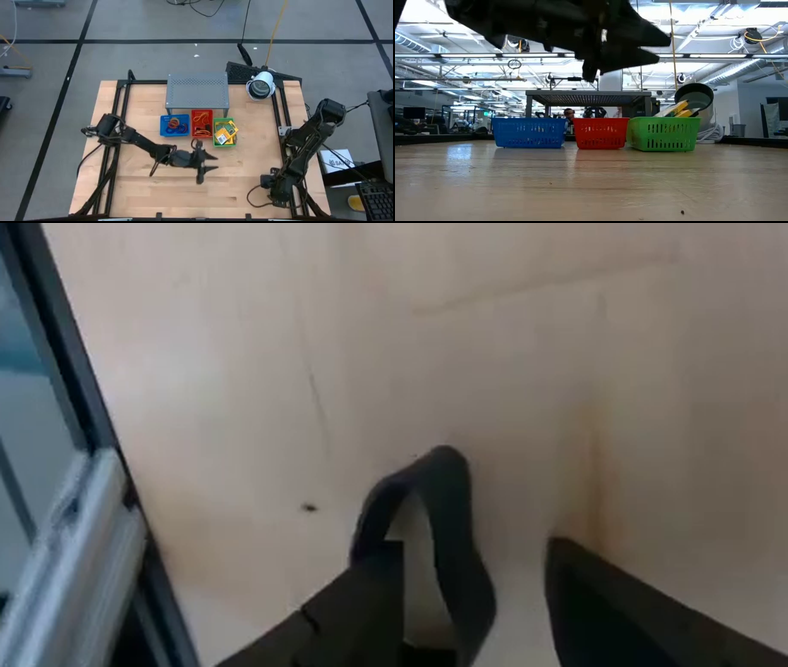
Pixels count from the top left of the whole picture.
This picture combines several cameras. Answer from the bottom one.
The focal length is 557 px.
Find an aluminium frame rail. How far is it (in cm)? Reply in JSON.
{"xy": [73, 567], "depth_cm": 14.5}
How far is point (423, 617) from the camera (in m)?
0.13
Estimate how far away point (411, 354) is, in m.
0.11
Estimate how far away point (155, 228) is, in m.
0.12
